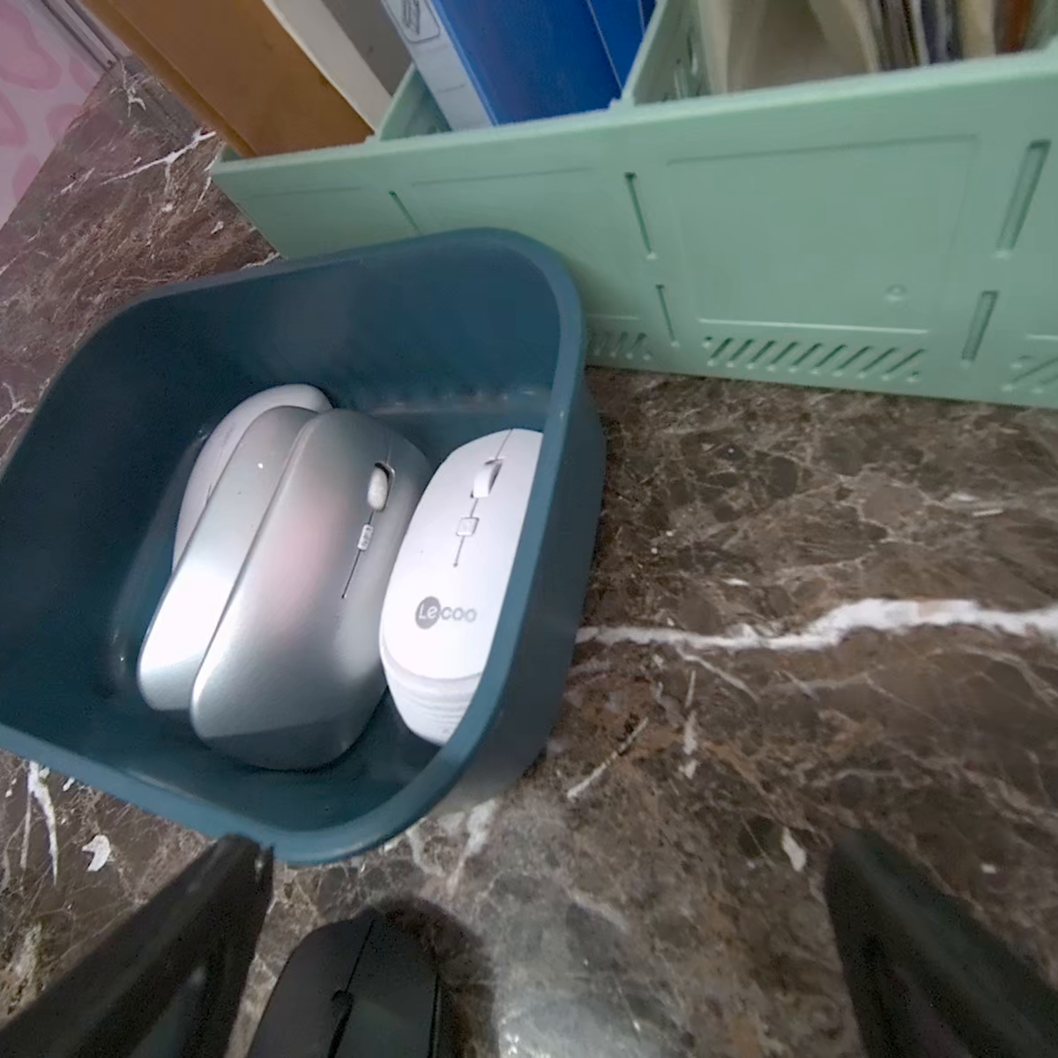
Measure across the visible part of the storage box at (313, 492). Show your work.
True span ~ 16.3 cm
Endpoints: (183, 823), (413, 240)
Span in the image = sqrt((413 - 183)**2 + (823 - 240)**2) = 627 px
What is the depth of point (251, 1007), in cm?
18.5
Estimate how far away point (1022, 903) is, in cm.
12.7
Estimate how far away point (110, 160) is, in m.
0.535
